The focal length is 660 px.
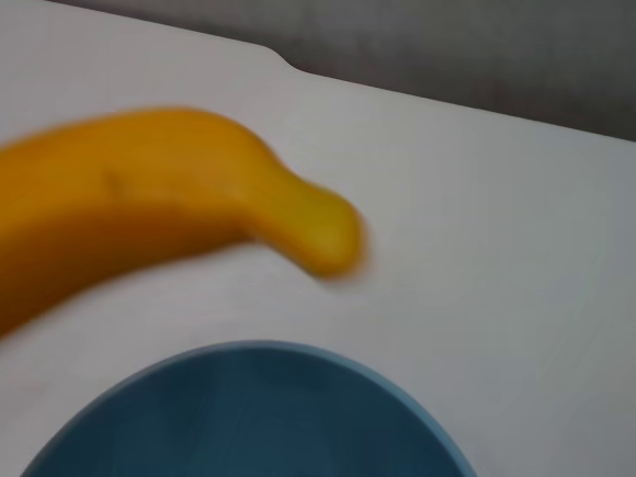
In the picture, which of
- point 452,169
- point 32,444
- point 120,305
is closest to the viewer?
point 32,444

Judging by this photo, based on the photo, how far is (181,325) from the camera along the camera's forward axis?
38.3 cm

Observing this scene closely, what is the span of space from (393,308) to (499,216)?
10.4 centimetres

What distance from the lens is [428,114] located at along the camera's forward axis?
519mm

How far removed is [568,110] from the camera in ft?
1.72

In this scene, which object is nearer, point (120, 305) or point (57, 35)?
point (120, 305)

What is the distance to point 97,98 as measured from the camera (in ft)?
1.88

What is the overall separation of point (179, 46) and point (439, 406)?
1.450 ft

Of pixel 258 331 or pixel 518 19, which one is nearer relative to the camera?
pixel 258 331

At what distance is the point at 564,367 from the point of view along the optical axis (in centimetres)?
34.2

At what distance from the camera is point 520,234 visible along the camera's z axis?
0.41m

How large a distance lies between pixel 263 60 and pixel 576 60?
0.867 feet

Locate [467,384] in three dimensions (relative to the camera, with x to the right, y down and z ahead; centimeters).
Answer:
(7.7, 7.5, 33.9)

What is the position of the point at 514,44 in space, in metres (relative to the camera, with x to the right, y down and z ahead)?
(0.150, -0.148, 0.505)

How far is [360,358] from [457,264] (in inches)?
3.54

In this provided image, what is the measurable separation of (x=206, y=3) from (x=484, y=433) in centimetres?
47.3

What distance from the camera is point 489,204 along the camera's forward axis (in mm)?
438

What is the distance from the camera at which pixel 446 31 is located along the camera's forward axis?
52.4 centimetres

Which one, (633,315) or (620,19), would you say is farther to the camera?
(620,19)

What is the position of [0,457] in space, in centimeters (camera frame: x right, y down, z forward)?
(-15.5, 10.7, 33.2)

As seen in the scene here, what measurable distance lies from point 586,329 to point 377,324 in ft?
0.37

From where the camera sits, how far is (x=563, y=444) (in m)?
0.31

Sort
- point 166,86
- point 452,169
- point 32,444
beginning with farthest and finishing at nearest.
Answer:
point 166,86 → point 452,169 → point 32,444
